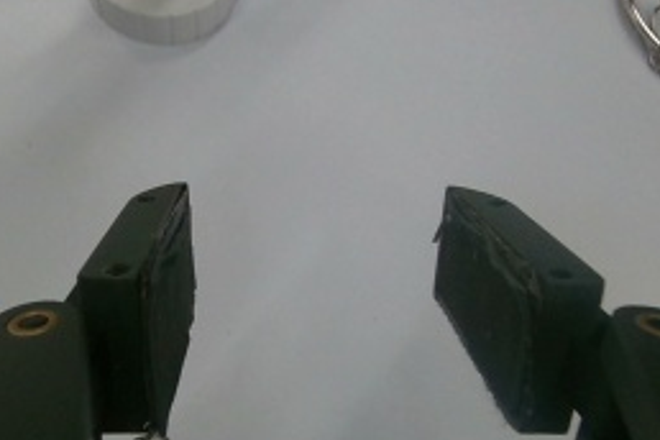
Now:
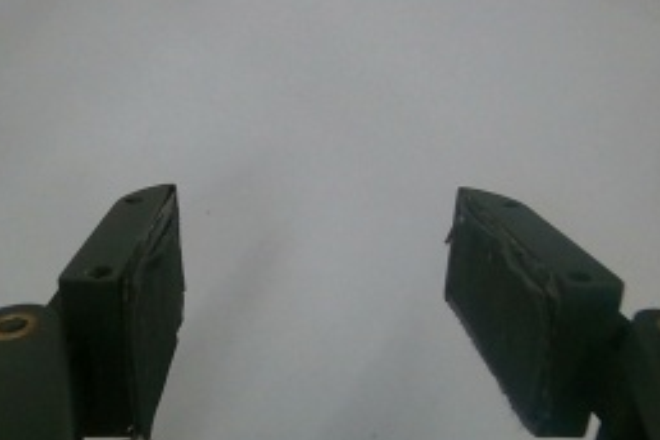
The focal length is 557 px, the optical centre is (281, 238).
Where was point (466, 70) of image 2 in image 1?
[477, 176]
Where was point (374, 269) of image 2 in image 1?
[383, 381]
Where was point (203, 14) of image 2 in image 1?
[227, 138]
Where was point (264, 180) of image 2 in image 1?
[282, 298]
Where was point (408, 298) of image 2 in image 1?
[414, 408]
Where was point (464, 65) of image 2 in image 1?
[475, 171]
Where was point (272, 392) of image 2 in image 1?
out of view
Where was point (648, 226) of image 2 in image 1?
hidden
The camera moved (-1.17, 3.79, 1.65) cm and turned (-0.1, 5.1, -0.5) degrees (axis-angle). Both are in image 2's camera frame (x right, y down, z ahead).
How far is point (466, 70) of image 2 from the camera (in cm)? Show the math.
Match in image 1: (477, 176)
Lens distortion: small
Corrected for the turn = (477, 176) rotated by (0.1, -5.1, 0.5) degrees = (423, 178)
Disparity in y = 178 - 70 = 108 px
Pixels from centre = 178 - 238 = -60 px
Depth = (focal length * move down - pixels from centre * move ahead) / disparity = (557 * 3.79 - (-60) * 1.65) / 108 = (2111.03 - (-99)) / 108 = 2210.03 / 108 = 20.5 cm
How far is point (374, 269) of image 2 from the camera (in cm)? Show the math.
Match in image 1: (383, 381)
Lens distortion: small
Corrected for the turn = (383, 381) rotated by (0.1, -5.1, 0.5) degrees = (331, 379)
Disparity in y = 379 - 269 = 110 px
Pixels from centre = 379 - 238 = 141 px
Depth = (focal length * move down - pixels from centre * move ahead) / disparity = (557 * 3.79 - 141 * 1.65) / 110 = (2111.03 - 232.65) / 110 = 1878.38 / 110 = 17.1 cm
